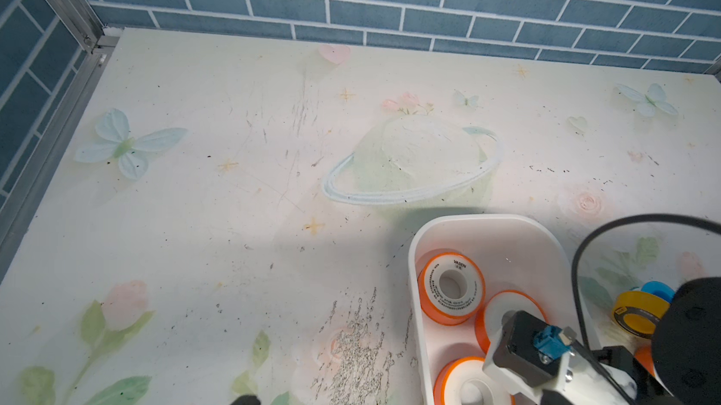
To put the yellow-black roll at pixel [637, 312] dead centre, is aiming the camera a bit more to the right the correct fix?

yes

To guard the yellow-black roll at pixel [637, 312] against a sideways collision with the printed roll at pixel [452, 286], on which side of the yellow-black roll at pixel [637, 312] should a bumper go, right or left?

left

